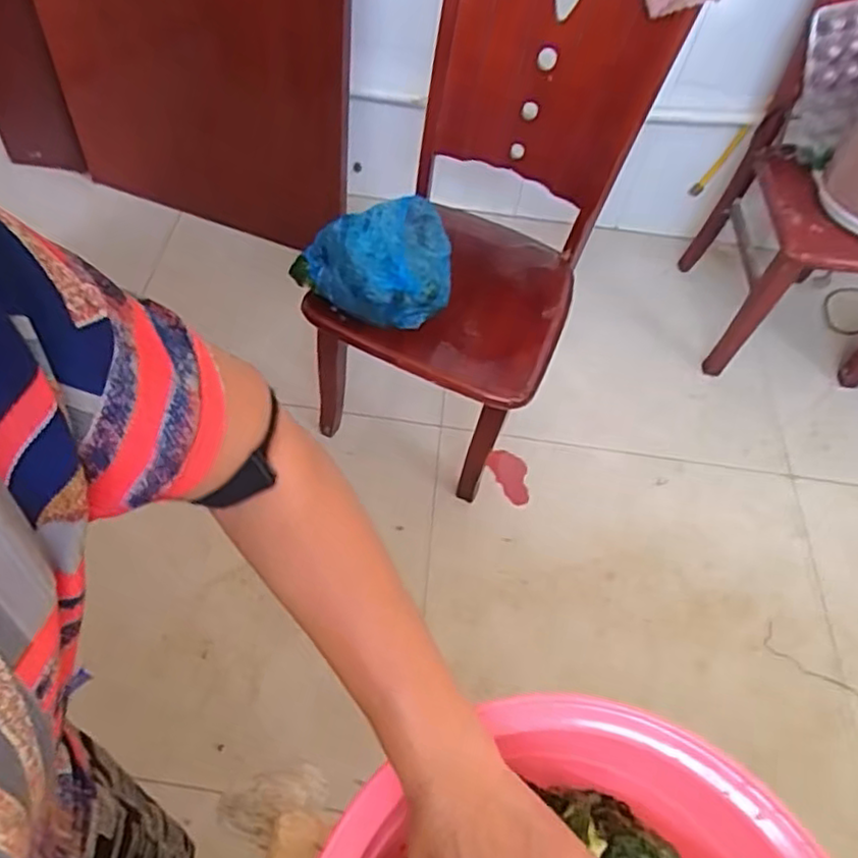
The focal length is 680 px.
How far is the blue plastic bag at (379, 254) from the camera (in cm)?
114.9
